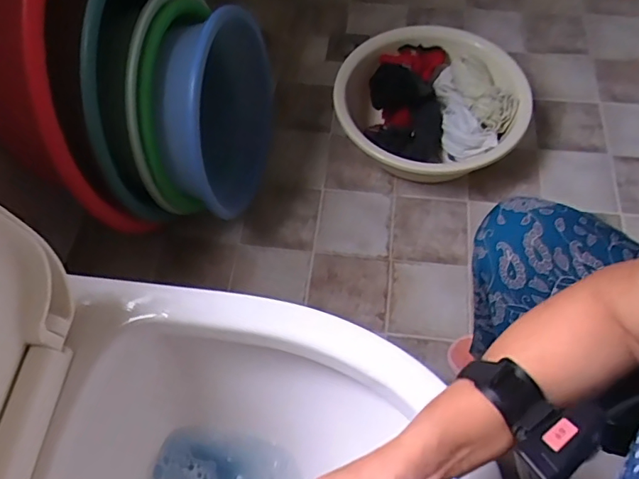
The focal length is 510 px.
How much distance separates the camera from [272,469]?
62.6cm

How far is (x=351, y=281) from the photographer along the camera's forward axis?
0.973m

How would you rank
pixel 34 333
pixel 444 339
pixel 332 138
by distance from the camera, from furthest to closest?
pixel 332 138, pixel 444 339, pixel 34 333

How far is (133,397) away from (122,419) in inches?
1.06

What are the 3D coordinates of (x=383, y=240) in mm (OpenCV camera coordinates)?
(126, 3, 1011)

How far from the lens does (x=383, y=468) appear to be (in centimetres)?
36.5

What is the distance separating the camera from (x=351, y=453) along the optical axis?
630mm

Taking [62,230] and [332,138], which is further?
[332,138]

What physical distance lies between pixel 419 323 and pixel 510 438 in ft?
1.816

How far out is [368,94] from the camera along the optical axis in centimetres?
106.3

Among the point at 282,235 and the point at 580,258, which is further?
the point at 282,235

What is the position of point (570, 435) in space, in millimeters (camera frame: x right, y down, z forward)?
(176, 137, 359)

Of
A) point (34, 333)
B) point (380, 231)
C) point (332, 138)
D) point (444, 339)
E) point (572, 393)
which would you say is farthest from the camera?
point (332, 138)

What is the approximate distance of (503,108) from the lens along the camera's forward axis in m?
0.998

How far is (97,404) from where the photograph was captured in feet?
1.938

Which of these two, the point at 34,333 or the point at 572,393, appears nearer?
the point at 572,393

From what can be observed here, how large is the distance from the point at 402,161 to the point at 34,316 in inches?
26.02

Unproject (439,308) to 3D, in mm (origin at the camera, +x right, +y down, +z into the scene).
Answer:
(222, 127, 948)

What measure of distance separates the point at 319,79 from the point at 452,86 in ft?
1.054

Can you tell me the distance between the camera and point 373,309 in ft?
3.128

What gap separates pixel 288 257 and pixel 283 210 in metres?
0.098

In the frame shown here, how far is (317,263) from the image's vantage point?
98.1cm

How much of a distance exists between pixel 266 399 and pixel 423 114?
67.1 centimetres
